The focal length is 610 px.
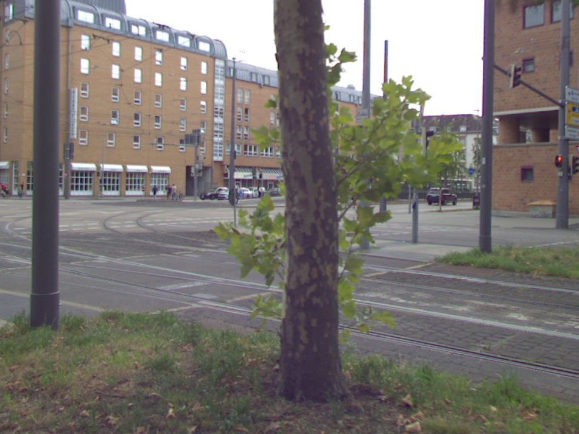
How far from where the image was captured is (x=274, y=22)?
3.31 meters

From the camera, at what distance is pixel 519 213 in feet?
126

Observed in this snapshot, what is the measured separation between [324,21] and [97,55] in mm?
74447

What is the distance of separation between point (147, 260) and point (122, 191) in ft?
215

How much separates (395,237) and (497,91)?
23302 millimetres

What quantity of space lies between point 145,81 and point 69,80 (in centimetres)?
1105

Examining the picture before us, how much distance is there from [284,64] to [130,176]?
7668cm

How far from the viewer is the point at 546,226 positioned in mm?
29910

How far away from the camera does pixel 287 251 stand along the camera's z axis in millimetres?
14863

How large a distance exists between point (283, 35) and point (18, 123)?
69.1 metres

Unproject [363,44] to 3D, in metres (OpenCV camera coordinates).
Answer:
(1.84, -4.16, 14.87)

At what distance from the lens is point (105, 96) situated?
2867 inches

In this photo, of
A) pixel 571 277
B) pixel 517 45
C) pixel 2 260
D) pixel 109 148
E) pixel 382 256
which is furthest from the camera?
pixel 109 148

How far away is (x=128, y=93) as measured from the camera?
248 feet

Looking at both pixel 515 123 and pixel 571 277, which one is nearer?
pixel 571 277

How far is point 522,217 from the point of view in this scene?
38224 millimetres

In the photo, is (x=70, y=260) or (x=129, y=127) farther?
(x=129, y=127)

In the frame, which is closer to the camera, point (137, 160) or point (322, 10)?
point (322, 10)

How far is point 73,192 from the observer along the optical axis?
7052cm

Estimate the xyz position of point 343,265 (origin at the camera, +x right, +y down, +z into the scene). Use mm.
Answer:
(1081, 935, 12458)

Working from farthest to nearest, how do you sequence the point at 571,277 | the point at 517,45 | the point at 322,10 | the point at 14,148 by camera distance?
the point at 14,148 → the point at 517,45 → the point at 571,277 → the point at 322,10

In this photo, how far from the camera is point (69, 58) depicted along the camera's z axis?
68.6 m

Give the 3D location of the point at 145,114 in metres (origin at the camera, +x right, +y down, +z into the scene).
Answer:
(-18.79, -12.93, 77.69)
